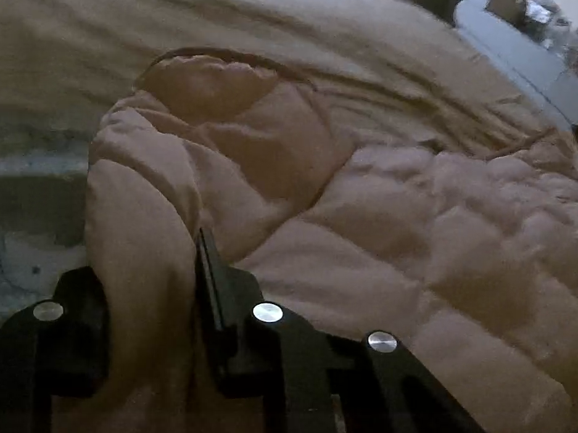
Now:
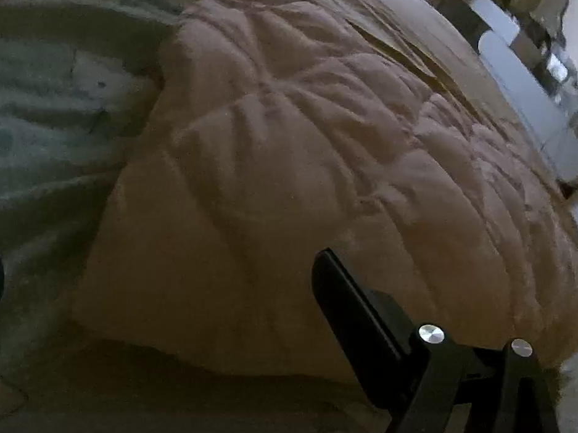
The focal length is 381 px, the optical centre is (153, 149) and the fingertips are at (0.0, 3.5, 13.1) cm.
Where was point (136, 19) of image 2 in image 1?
[56, 179]
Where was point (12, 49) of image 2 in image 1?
out of view
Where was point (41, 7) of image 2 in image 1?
out of view
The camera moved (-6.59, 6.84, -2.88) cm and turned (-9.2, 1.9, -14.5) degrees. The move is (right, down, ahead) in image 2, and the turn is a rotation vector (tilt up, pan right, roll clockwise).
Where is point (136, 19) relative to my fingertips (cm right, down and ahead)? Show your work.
Match in image 1: (56, 179)
Lens distortion: small
With the camera's turn undone = (56, 179) rotated by (9.2, -1.9, 14.5) degrees = (45, 91)
Shift in x = 45 - 136 = -91 px
Pixels from centre = 45 - 153 = -108 px
Depth = (focal length * move right - pixels from centre * move ahead) / shift = (381 * (-6.59) - (-108) * (-2.88)) / (-91) = (-2510.79 - 311.04) / (-91) = -2821.83 / (-91) = 31.0 cm
Right of the camera: about -1.5 cm
Down from the camera: about -11.1 cm
From the fingertips = (right, down, depth) - fingertips = (-1.5, -11.1, 31.0) - (0.0, 3.5, 13.1) = (-1.5, -14.6, 17.9) cm
Would closing now pinch that exact spot? no
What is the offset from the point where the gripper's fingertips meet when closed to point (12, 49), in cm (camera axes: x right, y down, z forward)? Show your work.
Match in image 1: out of view, so can't triangulate
Estimated depth: about 27.7 cm
Right of the camera: about -11.0 cm
Down from the camera: about -7.8 cm
From the fingertips = (right, down, depth) - fingertips = (-11.0, -7.8, 27.7) - (0.0, 3.5, 13.1) = (-11.0, -11.3, 14.6) cm
Would closing now pinch that exact spot? no
